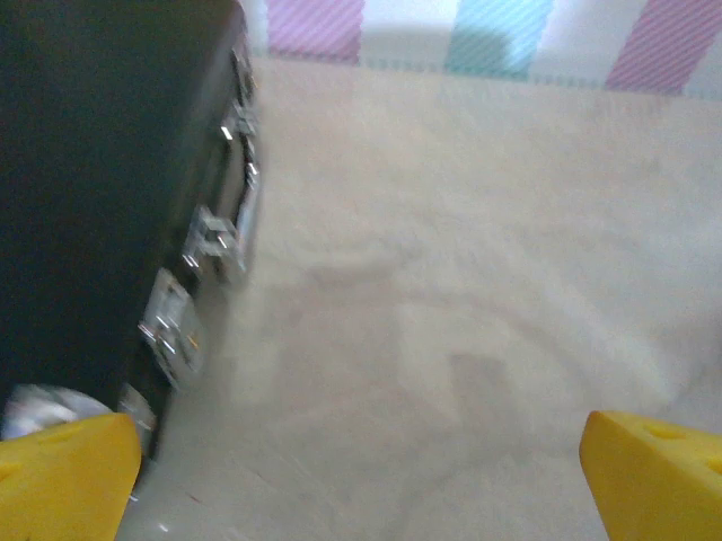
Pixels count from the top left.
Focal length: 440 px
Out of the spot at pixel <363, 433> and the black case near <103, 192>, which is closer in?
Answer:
The black case near <103, 192> is in front.
